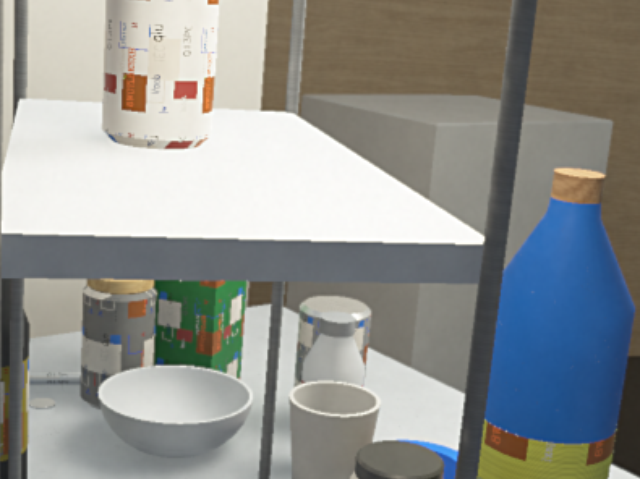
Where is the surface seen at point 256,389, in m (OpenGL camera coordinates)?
(-0.065, -0.153, -1.099)

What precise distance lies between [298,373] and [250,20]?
557 mm

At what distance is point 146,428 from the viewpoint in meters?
0.884

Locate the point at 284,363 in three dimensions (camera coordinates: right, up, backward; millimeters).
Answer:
(-39, -136, -1179)

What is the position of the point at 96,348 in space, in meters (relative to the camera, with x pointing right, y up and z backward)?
(-0.207, -0.101, -0.997)

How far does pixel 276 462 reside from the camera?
936 millimetres

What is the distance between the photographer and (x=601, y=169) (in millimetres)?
2565

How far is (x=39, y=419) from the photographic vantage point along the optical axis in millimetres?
983

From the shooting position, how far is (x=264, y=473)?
857mm

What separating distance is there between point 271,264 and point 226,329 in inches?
26.12

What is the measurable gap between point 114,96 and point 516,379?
11.21 inches

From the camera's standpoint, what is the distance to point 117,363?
998 mm

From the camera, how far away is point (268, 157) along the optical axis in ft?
1.927

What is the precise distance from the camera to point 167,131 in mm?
578

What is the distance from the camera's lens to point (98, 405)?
100.9 centimetres
